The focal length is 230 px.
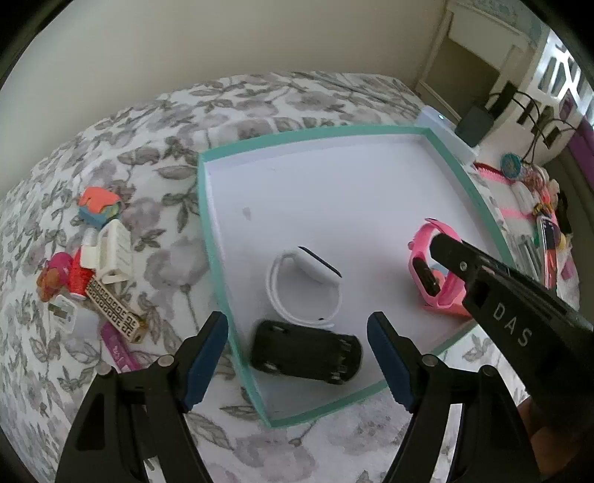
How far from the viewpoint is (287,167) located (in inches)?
8.57

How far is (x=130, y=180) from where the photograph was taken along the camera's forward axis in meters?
0.205

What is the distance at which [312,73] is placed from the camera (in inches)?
12.57

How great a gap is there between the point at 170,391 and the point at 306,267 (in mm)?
111

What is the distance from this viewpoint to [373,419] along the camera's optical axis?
0.140m

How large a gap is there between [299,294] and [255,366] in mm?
65

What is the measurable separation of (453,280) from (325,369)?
99mm

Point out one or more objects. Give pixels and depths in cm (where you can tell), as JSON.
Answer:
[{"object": "patterned bar", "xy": [115, 310], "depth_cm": 14.2}, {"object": "colourful block", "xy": [98, 206]}, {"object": "white smartwatch", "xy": [308, 282]}, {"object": "pink smartwatch", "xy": [438, 275], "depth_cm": 16.2}, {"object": "white clip", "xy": [111, 252], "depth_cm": 14.5}, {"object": "black toy car", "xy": [304, 351], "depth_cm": 13.4}]

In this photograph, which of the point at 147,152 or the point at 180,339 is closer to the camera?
the point at 180,339

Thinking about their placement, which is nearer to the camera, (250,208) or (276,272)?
(276,272)

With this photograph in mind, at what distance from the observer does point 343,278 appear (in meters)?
0.180

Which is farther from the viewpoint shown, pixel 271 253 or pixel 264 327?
pixel 271 253

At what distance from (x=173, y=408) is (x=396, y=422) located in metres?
0.176

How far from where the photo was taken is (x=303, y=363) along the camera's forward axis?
0.431 feet

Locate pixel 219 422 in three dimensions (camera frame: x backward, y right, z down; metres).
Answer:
(-0.132, -0.058, 0.127)

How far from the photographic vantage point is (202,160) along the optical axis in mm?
186

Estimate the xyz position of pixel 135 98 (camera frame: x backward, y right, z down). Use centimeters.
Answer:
(-27.9, -31.1, -30.5)

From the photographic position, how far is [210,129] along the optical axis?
8.89 inches
